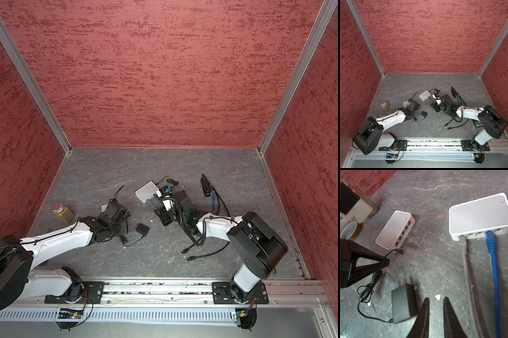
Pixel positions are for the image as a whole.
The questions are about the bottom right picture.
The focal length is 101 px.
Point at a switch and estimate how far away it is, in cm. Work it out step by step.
Position in the image: (395, 230)
Endpoints: (385, 248), (406, 212)
Apparent span = √((406 - 385)² + (248 - 212)²) = 42 px
Real span ≈ 10.4 cm
Depth = focal length × real span / apparent span = 101 × 10.4 / 42 = 25.0 cm
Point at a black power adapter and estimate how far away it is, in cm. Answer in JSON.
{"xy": [404, 303], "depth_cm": 16.6}
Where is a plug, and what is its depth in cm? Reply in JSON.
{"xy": [400, 252], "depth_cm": 23.8}
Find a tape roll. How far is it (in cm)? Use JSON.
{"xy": [350, 230], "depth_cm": 37.0}
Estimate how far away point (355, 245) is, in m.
0.18
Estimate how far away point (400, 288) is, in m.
0.18
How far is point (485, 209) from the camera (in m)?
0.18
